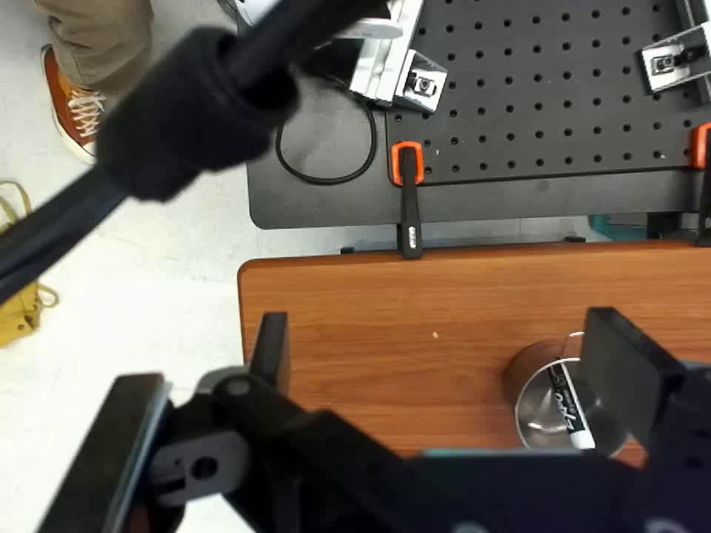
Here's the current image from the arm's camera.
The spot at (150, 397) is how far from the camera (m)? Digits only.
0.107
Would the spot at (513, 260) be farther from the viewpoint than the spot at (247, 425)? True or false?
True
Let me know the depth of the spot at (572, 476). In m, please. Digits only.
0.093
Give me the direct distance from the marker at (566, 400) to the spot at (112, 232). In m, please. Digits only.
1.251
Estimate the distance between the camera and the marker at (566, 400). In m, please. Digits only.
0.478
